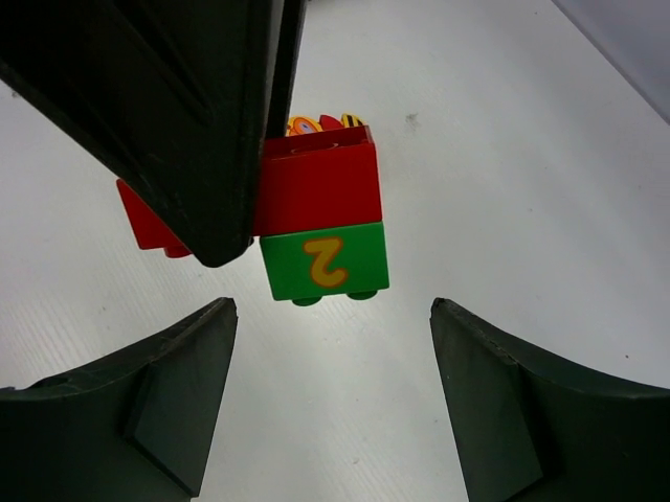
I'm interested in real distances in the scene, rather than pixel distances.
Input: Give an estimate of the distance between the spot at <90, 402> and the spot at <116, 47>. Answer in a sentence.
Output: The distance from the spot at <90, 402> to the spot at <116, 47> is 6.1 centimetres.
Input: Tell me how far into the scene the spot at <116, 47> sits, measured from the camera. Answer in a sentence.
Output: The spot at <116, 47> appears at a camera distance of 7.3 centimetres.
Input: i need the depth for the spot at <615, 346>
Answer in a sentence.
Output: Along the camera's viewing axis, the spot at <615, 346> is 35.2 centimetres out.
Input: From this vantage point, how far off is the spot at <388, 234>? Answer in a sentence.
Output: The photo places the spot at <388, 234> at a depth of 35.7 centimetres.
